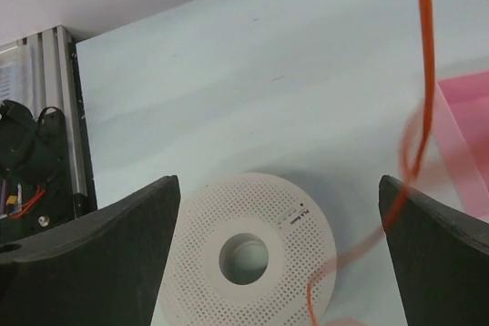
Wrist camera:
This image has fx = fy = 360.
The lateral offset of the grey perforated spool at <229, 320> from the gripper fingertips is 2.0 in left.
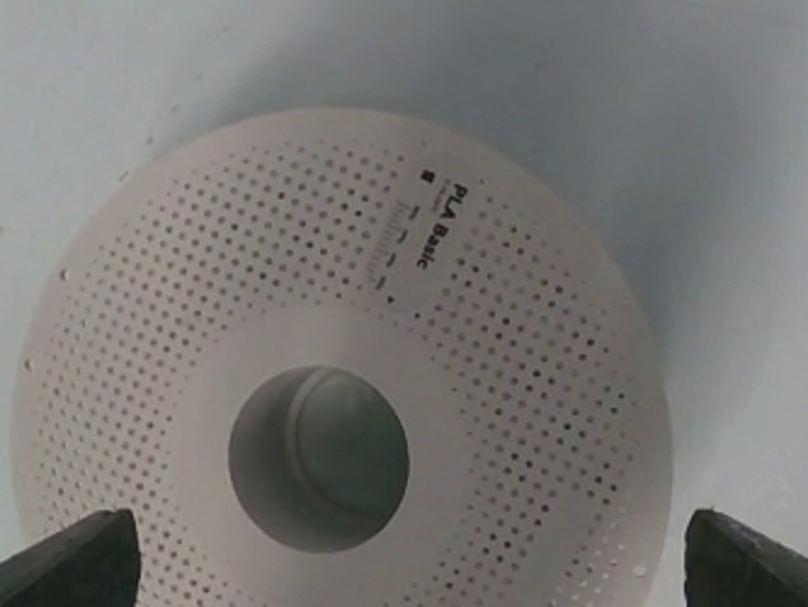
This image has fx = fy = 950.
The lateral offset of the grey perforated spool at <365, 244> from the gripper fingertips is 0.5 in left.
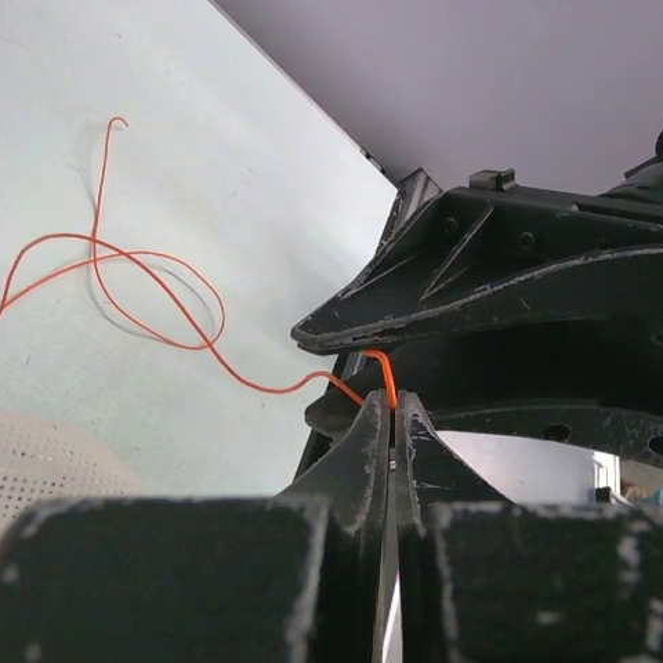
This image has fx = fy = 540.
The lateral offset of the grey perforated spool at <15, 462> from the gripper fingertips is 8.1 in left.
